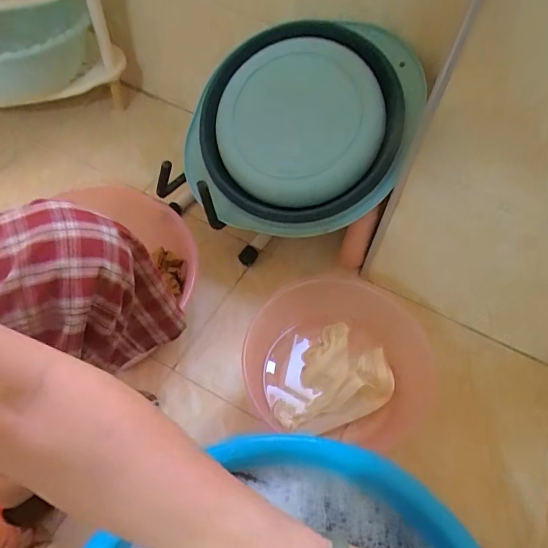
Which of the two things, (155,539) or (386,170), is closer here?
(155,539)

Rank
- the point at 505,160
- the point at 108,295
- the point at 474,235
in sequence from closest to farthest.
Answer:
1. the point at 108,295
2. the point at 505,160
3. the point at 474,235

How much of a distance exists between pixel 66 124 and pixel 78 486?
37.42 inches

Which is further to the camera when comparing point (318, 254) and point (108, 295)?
point (318, 254)

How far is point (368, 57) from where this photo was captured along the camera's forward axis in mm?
720

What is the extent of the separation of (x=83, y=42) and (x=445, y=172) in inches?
32.09

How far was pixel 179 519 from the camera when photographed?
0.277 metres

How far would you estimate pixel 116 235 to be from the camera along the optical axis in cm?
39.1

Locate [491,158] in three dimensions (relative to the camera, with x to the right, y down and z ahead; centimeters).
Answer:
(28.2, -15.0, 58.1)

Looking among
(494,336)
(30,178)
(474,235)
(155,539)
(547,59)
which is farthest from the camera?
(30,178)

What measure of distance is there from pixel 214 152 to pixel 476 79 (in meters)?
0.409

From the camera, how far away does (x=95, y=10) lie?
0.901 m

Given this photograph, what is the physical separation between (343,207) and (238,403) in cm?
36.3

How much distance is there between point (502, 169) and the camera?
0.578m

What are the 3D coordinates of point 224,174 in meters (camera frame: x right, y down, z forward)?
(-0.084, -0.167, 0.754)

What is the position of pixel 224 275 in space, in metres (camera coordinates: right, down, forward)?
(-0.100, 0.004, 0.906)

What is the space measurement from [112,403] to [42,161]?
3.038 feet

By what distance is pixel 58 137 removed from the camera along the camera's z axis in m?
1.021

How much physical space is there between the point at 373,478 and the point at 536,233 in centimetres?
39.7

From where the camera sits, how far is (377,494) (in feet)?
1.775

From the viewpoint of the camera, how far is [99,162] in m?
1.013

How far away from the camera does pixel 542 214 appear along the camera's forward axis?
58.7cm
